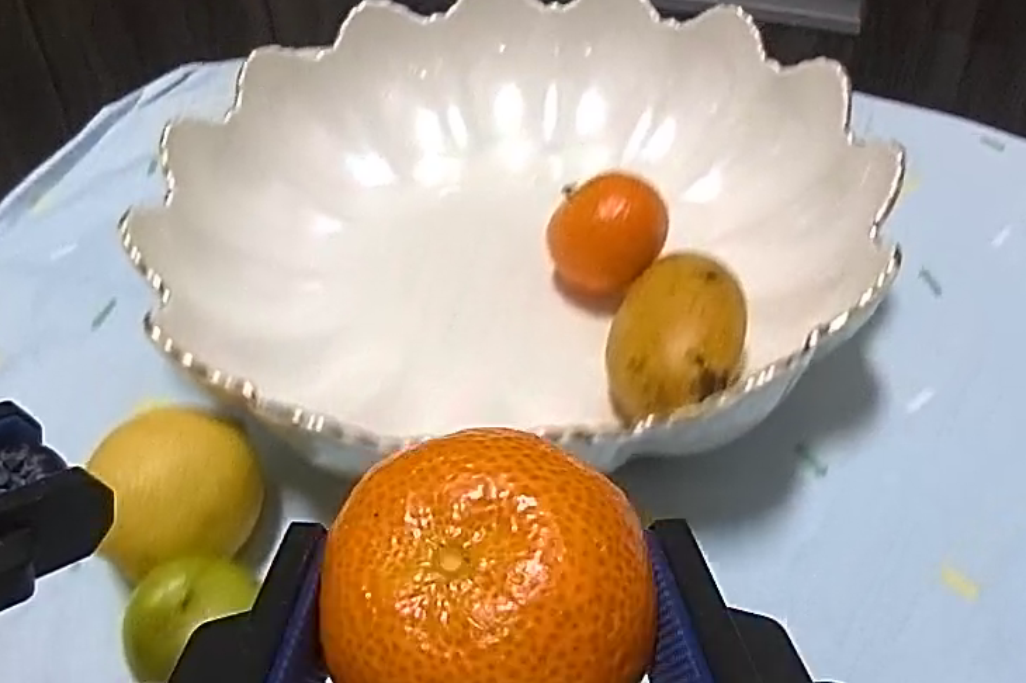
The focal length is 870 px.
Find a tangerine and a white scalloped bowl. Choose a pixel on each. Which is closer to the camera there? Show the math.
Tangerine: at (484, 593), depth ≈ 9.4 cm
White scalloped bowl: at (343, 257), depth ≈ 36.5 cm
Depths: 9.4 < 36.5
Answer: tangerine
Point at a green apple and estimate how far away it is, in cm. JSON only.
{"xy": [203, 588], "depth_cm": 21.3}
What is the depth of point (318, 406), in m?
0.299
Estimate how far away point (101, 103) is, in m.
1.023
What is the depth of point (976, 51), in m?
0.638
